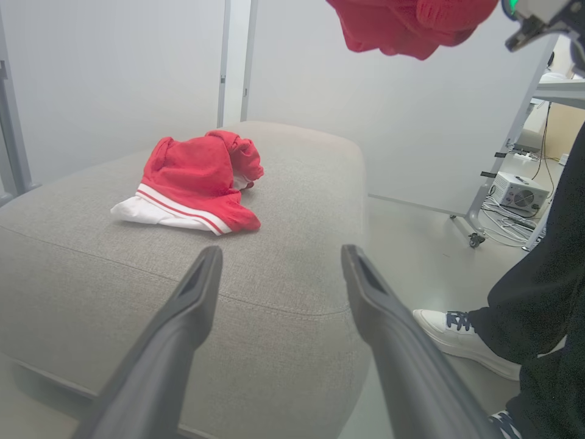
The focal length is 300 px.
the spot at (148,74) camera range (cm): 94.4
the spot at (289,375) camera distance (cm): 31.2
viewer distance to the spot at (323,148) (cm): 86.3
lens-to-spot at (582,246) distance (cm): 46.7
